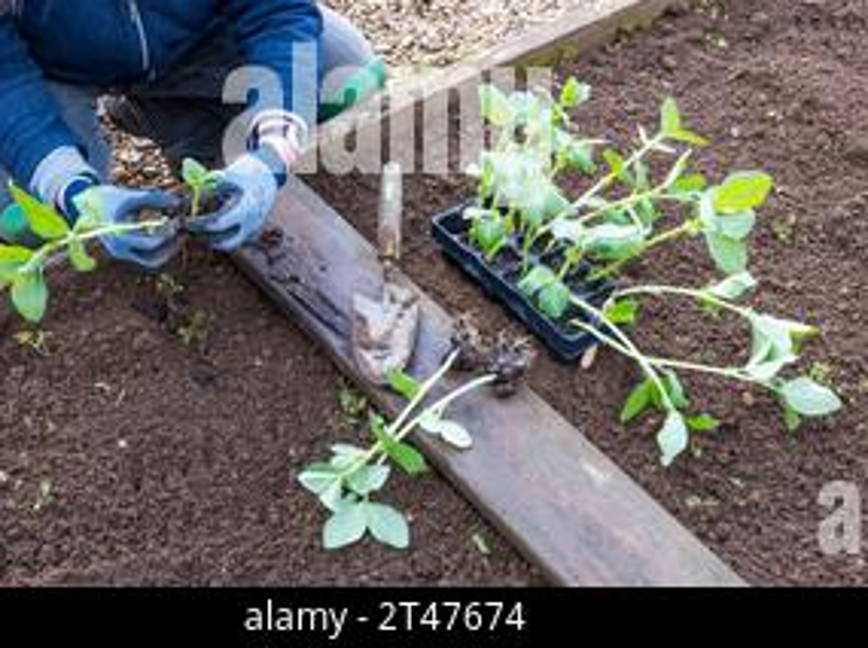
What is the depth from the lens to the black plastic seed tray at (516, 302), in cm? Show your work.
Opposite edges: (437, 214), (589, 352)
True span parallel to the image plane ≈ 33.0 cm
Apparent span = √((589 − 437)² + (352 − 214)²) = 205 px
Focal length ≈ 1310 px
Distance = focal length × true span / apparent span = 1310 × 33.0 / 205 = 210.9 cm
